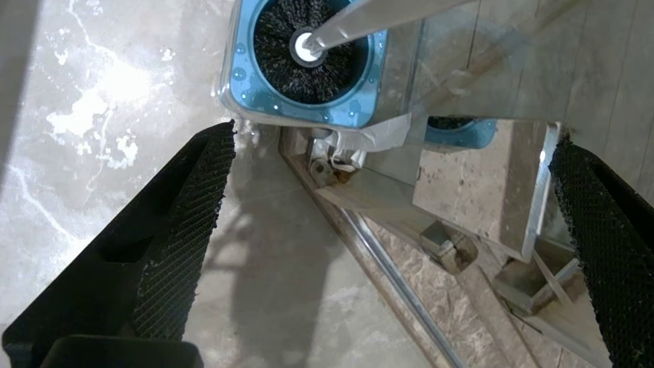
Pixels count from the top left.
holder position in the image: column 259, row 98
